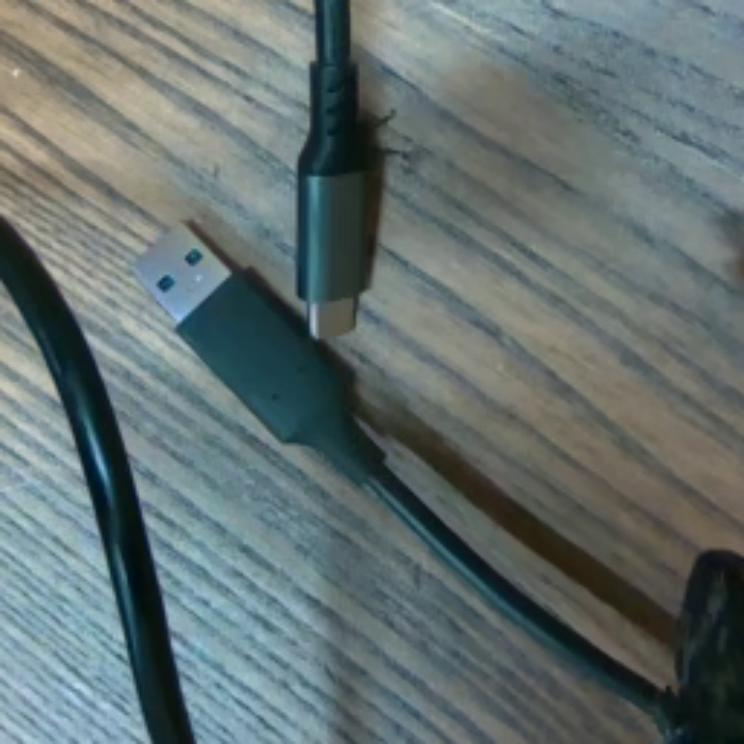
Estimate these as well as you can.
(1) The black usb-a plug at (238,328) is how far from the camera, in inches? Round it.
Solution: 6
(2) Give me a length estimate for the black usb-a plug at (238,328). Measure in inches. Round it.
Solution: 2
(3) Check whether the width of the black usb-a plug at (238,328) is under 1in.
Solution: Yep.
